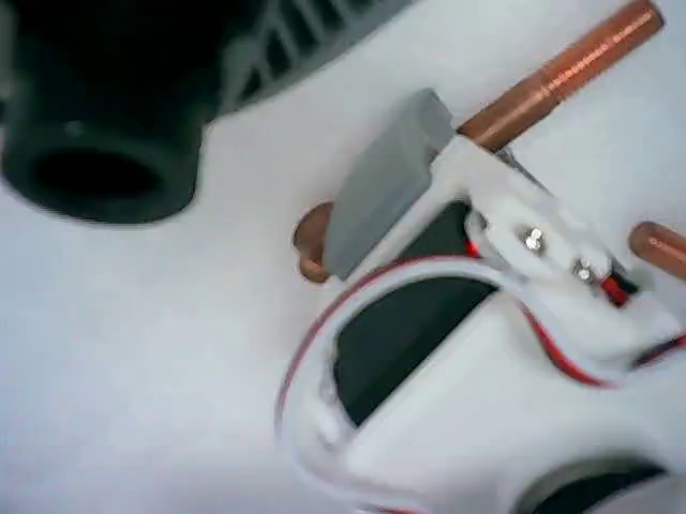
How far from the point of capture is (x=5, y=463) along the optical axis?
20.7cm

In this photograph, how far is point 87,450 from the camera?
0.211 m

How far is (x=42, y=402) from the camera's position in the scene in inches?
8.66

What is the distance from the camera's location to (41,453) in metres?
0.209

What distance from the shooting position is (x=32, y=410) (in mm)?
218

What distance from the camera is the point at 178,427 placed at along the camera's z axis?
21.5 cm

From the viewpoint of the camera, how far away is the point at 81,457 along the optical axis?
0.209 metres

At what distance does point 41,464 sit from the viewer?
20.7cm

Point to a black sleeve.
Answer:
(102, 161)
